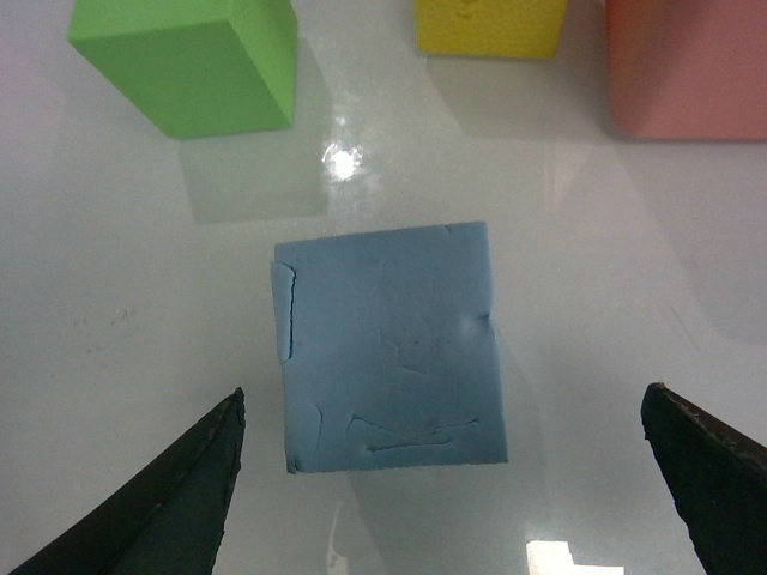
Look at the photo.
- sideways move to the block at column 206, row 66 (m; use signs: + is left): 0.074
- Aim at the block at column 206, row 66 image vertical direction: up
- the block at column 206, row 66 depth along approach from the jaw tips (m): 0.117
